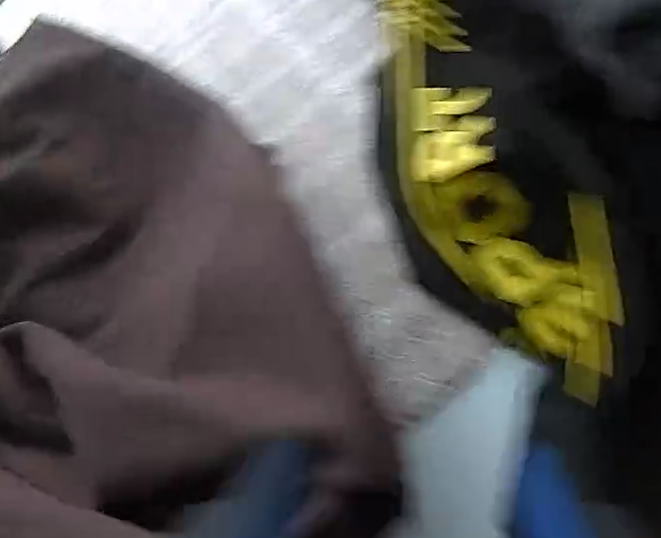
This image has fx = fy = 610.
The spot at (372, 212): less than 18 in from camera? yep
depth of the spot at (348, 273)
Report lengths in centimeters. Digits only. 28.0
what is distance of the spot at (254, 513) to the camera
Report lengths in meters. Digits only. 0.084
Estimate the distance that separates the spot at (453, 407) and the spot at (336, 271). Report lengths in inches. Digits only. 3.4
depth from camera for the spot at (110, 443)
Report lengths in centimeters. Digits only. 15.7
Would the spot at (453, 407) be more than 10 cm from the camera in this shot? yep
